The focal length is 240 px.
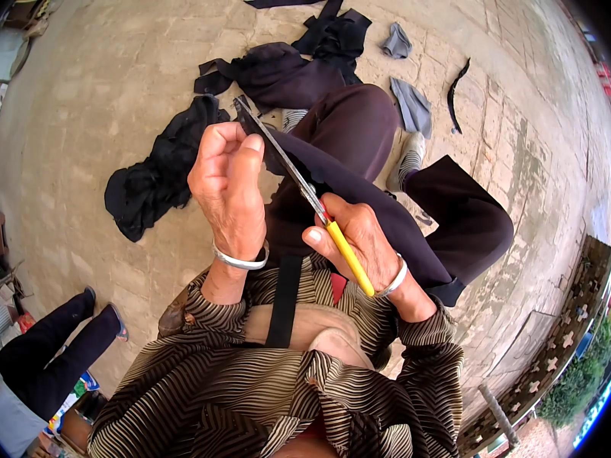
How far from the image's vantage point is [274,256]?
347mm

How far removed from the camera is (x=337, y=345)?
0.293 metres

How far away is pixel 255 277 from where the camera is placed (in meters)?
0.350

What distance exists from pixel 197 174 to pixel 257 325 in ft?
0.782

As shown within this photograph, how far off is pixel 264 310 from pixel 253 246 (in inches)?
6.61

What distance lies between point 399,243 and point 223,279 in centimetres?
22.6

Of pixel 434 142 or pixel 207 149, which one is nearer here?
pixel 207 149

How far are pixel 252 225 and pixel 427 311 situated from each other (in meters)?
0.239

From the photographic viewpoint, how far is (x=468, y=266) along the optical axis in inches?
13.80

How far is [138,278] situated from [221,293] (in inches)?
33.79

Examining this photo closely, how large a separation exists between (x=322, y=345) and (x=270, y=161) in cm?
23.3

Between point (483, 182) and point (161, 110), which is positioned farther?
point (483, 182)

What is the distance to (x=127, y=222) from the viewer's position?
0.698 m

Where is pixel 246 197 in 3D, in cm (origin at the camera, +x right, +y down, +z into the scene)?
(-4.2, -2.3, 16.5)

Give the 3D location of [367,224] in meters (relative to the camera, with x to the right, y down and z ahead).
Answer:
(0.059, -0.004, 0.219)

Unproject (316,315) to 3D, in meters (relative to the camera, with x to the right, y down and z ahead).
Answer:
(0.017, 0.119, 0.309)

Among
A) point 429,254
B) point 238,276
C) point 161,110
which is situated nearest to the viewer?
point 238,276

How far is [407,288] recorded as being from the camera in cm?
23.4

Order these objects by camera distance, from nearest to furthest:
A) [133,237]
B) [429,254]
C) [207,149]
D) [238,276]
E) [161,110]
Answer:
[207,149]
[238,276]
[429,254]
[161,110]
[133,237]

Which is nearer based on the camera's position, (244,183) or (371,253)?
(244,183)

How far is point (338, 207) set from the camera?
23.1 centimetres

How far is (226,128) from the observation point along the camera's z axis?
0.546 feet

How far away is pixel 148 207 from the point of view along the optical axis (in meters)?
0.707
